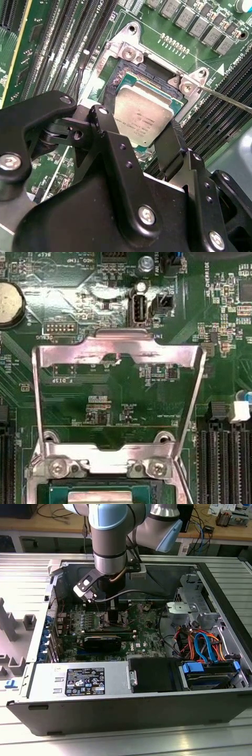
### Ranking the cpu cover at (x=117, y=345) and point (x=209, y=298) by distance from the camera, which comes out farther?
Point (x=209, y=298)

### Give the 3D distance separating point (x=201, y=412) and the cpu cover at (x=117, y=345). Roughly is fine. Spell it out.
Three inches

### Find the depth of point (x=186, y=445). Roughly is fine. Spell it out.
Seven inches

